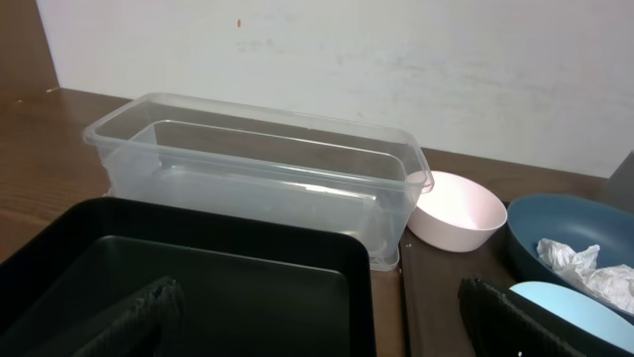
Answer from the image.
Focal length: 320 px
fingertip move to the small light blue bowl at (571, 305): right 21.6cm / down 14.5cm / forward 12.7cm
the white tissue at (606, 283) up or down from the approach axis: down
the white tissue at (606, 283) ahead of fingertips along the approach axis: 14.8cm
